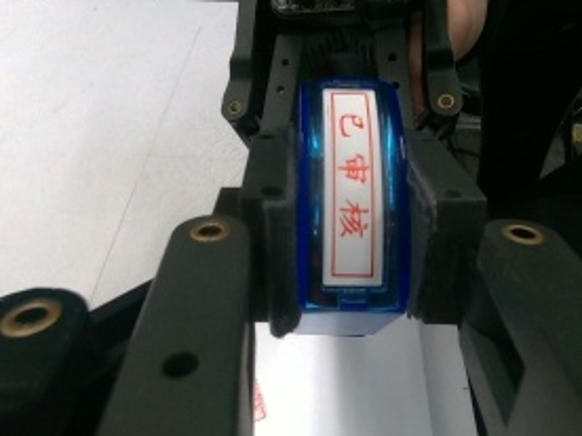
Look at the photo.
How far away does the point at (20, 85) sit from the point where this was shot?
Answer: Around 0.382 metres
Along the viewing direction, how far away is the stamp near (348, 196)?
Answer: Around 0.099 metres
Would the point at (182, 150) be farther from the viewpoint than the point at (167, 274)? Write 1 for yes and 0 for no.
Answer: 1
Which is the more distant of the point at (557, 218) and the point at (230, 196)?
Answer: The point at (557, 218)
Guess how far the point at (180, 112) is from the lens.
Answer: Around 0.361 metres
